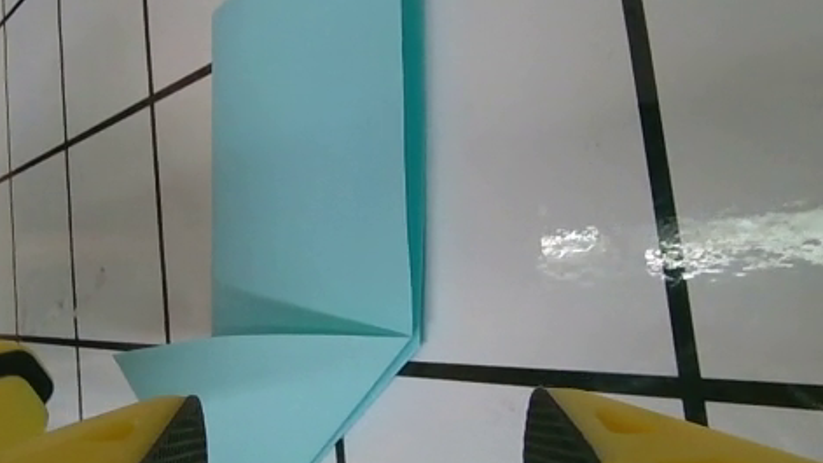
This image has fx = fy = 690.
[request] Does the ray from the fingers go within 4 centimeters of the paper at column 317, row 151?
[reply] Yes
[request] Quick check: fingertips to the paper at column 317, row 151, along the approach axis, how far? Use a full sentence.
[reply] In the gripper's forward direction, the gap from the tips to the paper at column 317, row 151 measures 11.4 centimeters.
